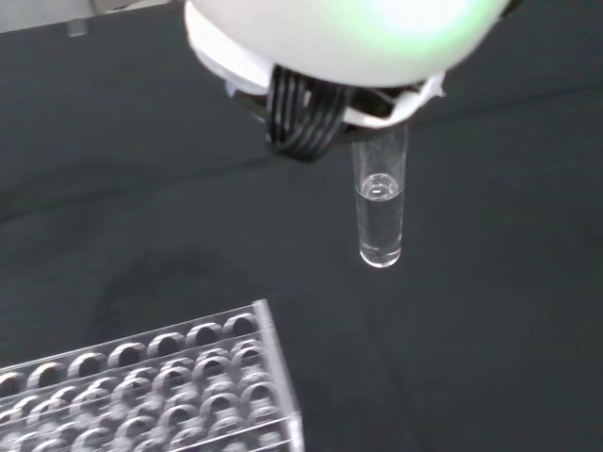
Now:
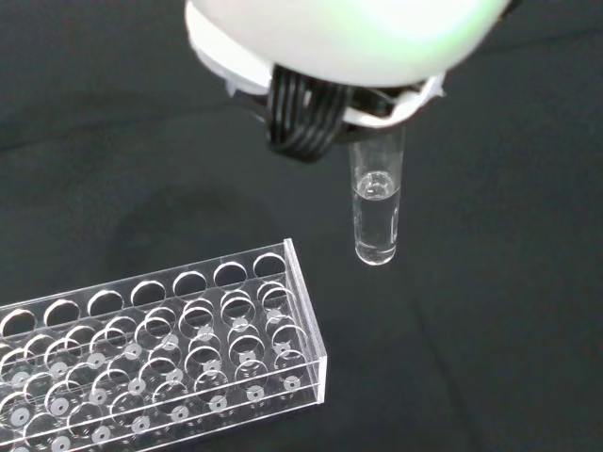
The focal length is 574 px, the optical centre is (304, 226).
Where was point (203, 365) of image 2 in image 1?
[182, 424]
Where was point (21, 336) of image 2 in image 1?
[10, 400]
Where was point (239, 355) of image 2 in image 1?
[215, 413]
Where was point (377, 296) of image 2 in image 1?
[347, 351]
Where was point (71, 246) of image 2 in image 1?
[59, 311]
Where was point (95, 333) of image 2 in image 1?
[79, 395]
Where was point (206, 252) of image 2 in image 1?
[184, 313]
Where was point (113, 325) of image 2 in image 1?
[98, 386]
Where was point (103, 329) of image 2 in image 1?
[86, 390]
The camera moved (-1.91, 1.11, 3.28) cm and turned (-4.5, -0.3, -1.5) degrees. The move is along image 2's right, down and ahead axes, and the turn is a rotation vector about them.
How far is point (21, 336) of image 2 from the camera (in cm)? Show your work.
Match in image 1: (10, 400)
Lens distortion: small
With the camera's turn undone = (10, 400) rotated by (4.5, 0.3, 1.5) degrees = (16, 344)
Disparity in y = 344 − 336 = 8 px, too small to triangulate
Estimated depth ≈ 39.3 cm
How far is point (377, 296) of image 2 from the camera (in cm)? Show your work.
Match in image 1: (347, 351)
Lens distortion: small
With the camera's turn undone = (347, 351) rotated by (4.5, 0.3, 1.5) degrees = (347, 306)
Disparity in x = 347 − 377 = -30 px
Pixels from centre = 347 − 304 = 43 px
Depth = (focal length × move right − pixels from centre × move ahead) / disparity = (574 × (-1.91) − 43 × 3.28) / (-30) = (-1096.34 − 141.04) / (-30) = -1237.38 / (-30) = 41.2 cm
